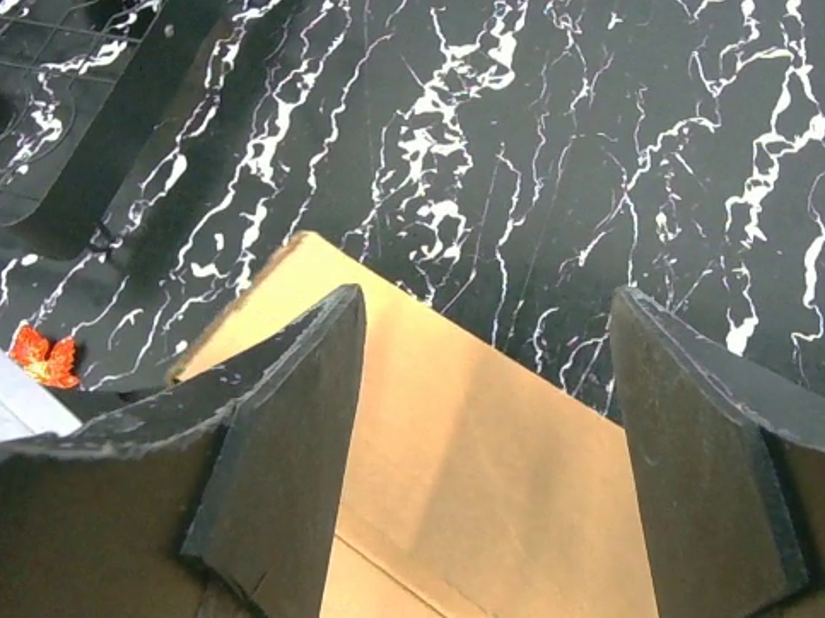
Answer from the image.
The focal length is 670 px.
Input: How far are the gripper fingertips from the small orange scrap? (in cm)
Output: It measures 34.7 cm.
